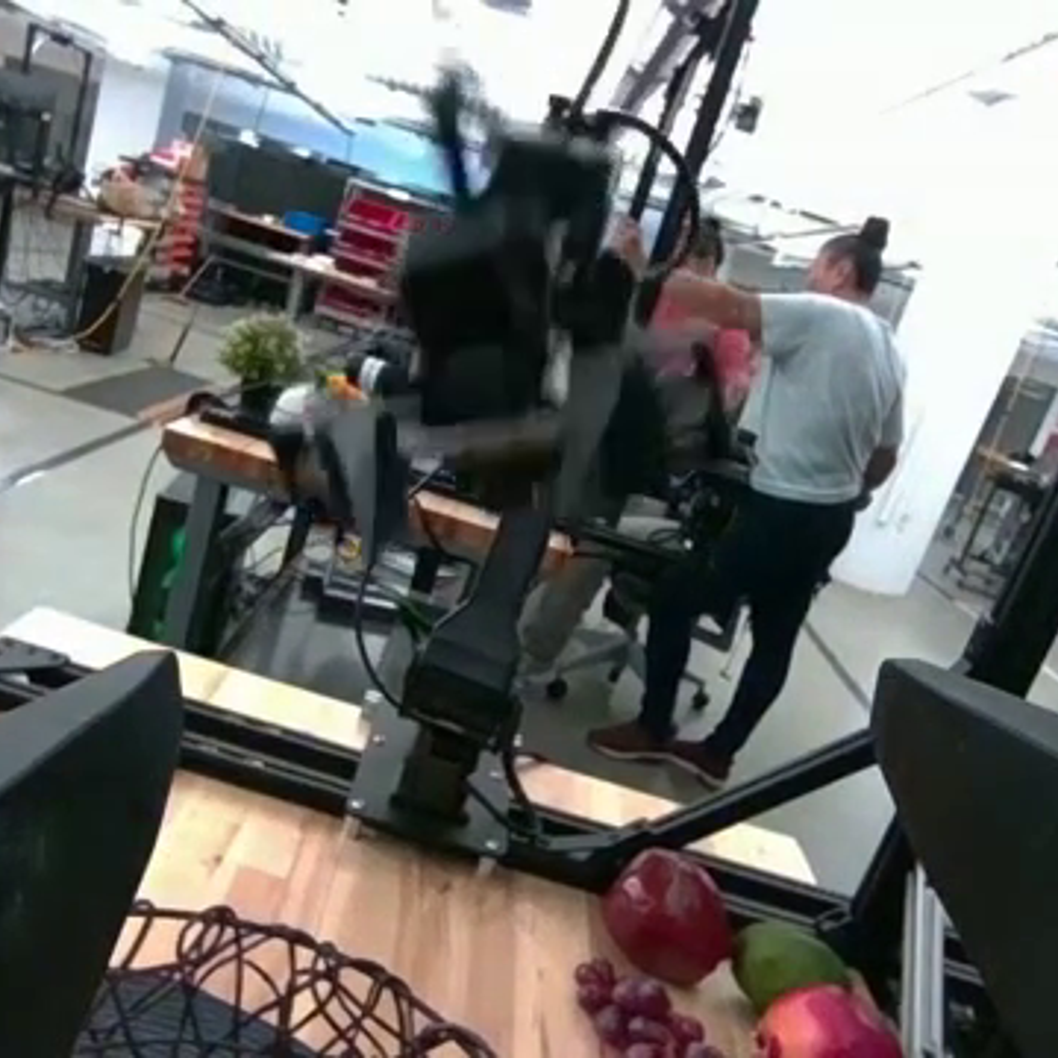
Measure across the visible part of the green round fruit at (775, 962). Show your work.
Actual span ≈ 6.5 cm
Opposite edges: (736, 975), (826, 946)
Span in pixels = √((826 - 736)² + (975 - 946)²) = 95 px
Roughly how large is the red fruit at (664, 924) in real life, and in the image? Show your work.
Actual span ≈ 7.7 cm
Opposite edges: (630, 959), (709, 880)
Span in pixels = √((709 - 630)² + (959 - 880)²) = 112 px
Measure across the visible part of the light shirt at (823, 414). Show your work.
Actual span ≈ 50.0 cm
Opposite edges: (809, 500), (843, 300)
Span in pixels = √((843 - 809)² + (500 - 300)²) = 203 px
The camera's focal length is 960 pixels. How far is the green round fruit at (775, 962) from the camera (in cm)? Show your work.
Distance = focal length × actual span / span in pixels = 960 × 6.5 / 95 = 65.7 cm
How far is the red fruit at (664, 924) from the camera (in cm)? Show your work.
Distance = focal length × actual span / span in pixels = 960 × 7.7 / 112 = 66.0 cm
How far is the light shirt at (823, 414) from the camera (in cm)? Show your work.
Distance = focal length × actual span / span in pixels = 960 × 50.0 / 203 = 236.5 cm
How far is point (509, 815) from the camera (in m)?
0.759
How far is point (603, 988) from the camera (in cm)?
61.0
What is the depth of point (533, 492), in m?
0.393
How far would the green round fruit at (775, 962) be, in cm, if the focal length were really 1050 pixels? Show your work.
Distance = focal length × actual span / span in pixels = 1050 × 6.5 / 95 = 71.8 cm
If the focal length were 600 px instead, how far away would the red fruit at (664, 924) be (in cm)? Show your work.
Distance = focal length × actual span / span in pixels = 600 × 7.7 / 112 = 41.2 cm
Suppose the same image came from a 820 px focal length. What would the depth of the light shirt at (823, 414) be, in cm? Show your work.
Distance = focal length × actual span / span in pixels = 820 × 50.0 / 203 = 202.0 cm
